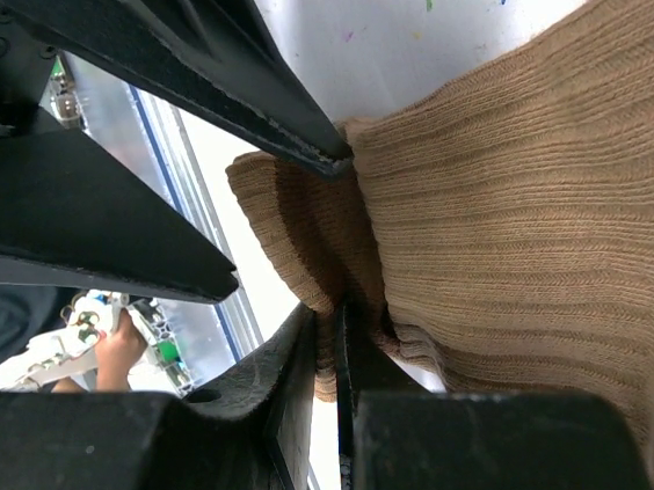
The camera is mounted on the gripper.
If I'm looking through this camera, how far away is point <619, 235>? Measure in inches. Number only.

2.8

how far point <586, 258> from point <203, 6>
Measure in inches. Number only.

3.6

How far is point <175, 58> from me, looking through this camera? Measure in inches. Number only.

3.0

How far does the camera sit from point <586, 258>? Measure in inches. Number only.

3.1

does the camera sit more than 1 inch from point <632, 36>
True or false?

true

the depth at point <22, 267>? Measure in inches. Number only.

4.0

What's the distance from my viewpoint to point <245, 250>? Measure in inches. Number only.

10.5

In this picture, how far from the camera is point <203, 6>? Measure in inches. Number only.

3.8

